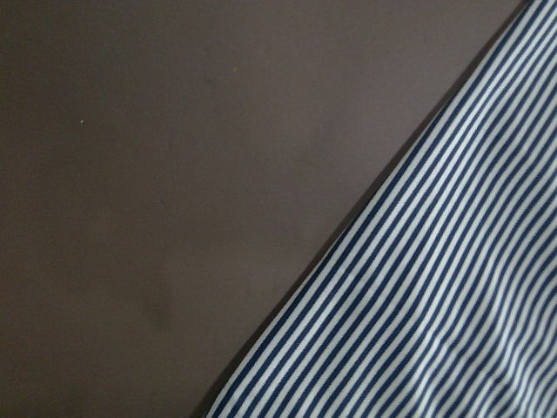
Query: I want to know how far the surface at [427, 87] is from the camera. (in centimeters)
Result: About 23.0 cm
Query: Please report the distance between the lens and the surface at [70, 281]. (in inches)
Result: About 7.9 in
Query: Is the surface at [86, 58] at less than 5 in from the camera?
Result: No
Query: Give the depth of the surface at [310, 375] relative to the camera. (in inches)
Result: About 8.6 in
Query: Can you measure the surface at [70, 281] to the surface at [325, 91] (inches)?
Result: About 6.5 in
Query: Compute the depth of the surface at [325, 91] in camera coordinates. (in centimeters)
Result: About 22.0 cm
